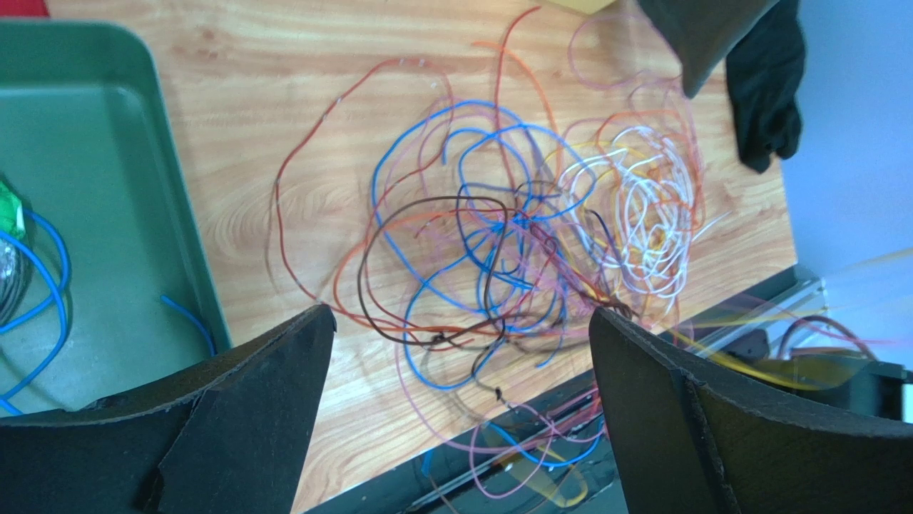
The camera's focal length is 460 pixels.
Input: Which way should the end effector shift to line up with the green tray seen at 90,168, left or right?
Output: Going by the photo, left.
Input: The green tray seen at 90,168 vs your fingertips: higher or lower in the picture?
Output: In the picture, the green tray seen at 90,168 appears higher than the fingertips.
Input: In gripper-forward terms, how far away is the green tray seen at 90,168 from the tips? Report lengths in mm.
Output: Approximately 97 mm.
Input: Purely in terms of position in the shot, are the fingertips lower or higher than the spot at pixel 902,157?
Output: In the shot, the fingertips appear lower than the spot at pixel 902,157.
